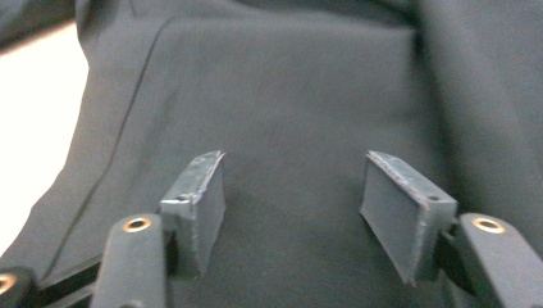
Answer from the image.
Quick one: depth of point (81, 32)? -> 7.1 inches
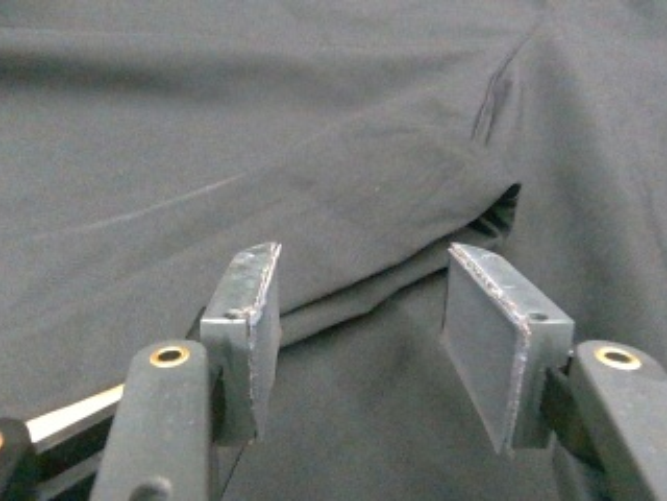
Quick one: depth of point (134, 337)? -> 6.2 inches
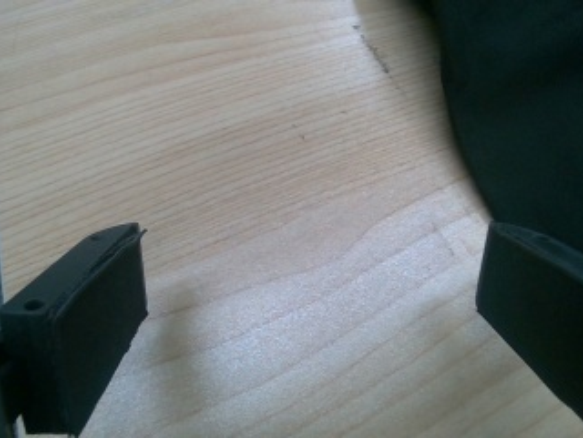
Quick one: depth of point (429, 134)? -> 5.6 inches
